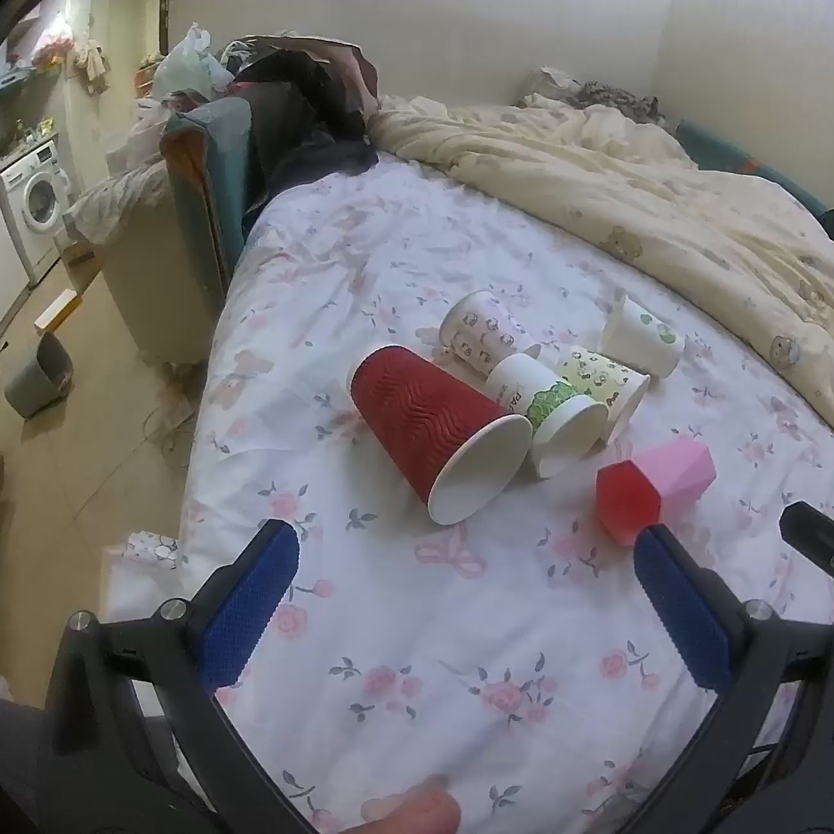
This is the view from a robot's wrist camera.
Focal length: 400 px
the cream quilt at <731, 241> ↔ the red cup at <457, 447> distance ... 684 mm
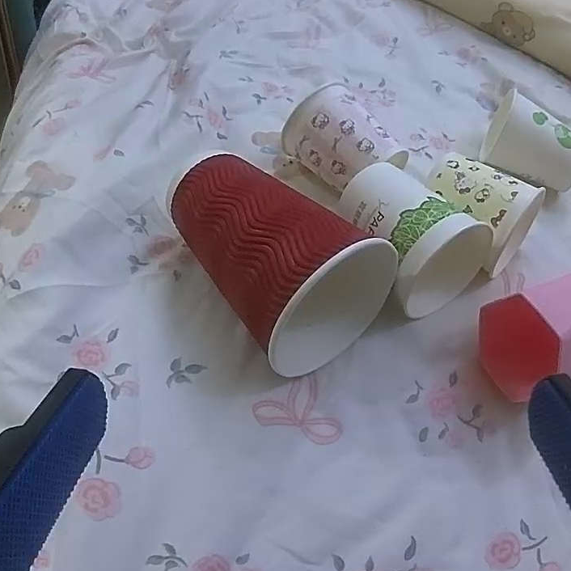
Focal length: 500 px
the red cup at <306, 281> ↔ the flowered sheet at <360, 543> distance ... 134 mm
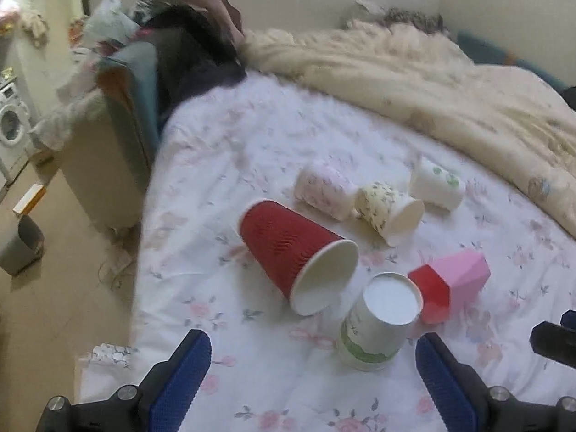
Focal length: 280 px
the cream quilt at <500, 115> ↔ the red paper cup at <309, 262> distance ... 691 mm
